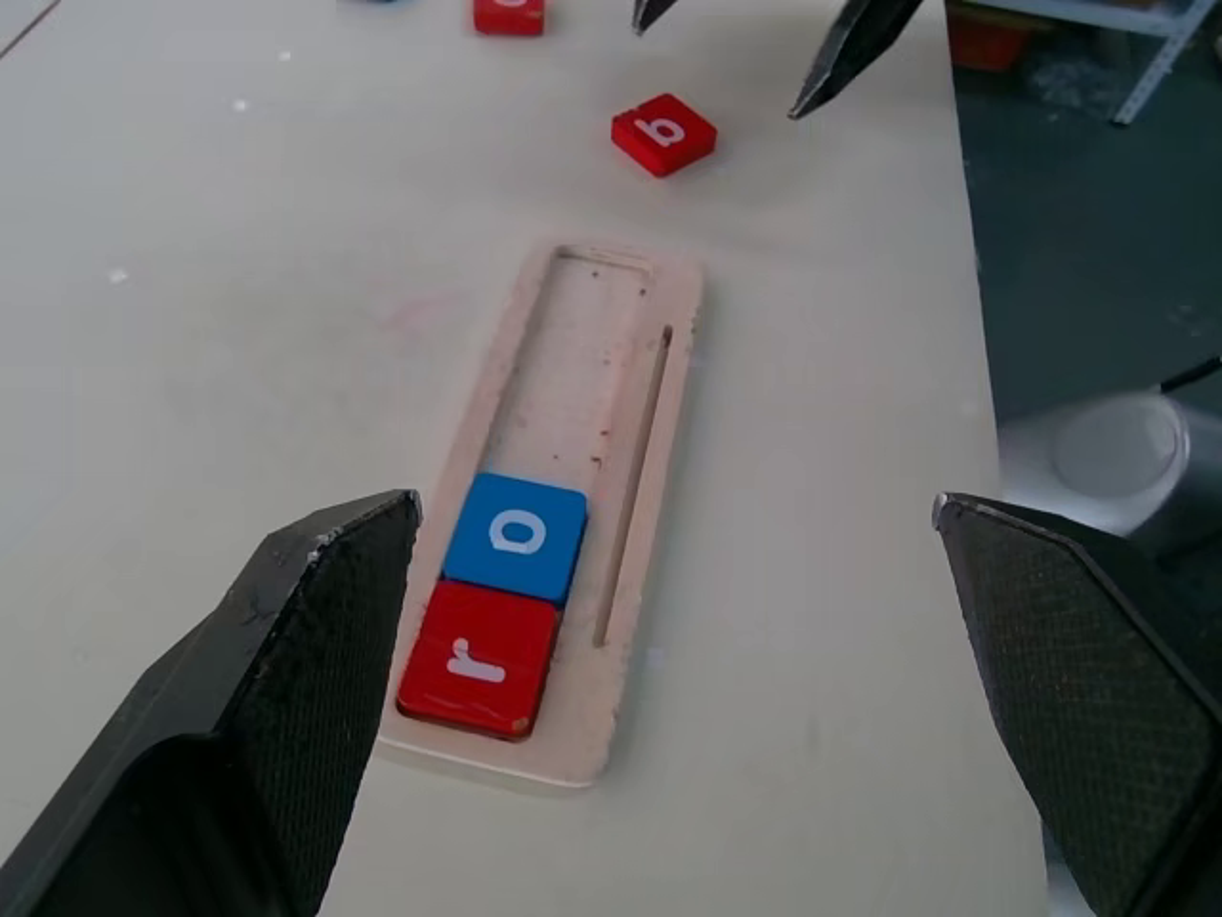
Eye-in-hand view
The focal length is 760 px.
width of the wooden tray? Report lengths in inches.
2 inches
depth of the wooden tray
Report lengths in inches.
9 inches
